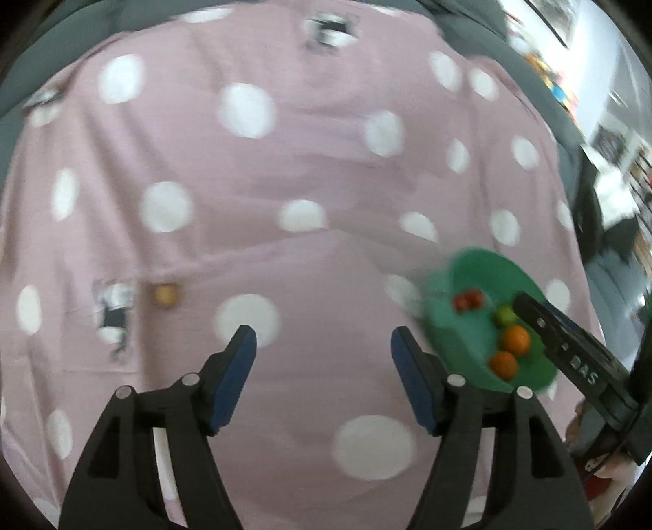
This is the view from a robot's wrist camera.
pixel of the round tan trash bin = can't see any round tan trash bin
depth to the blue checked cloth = blue checked cloth not visible
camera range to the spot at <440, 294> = 22cm
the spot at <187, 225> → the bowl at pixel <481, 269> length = 39cm
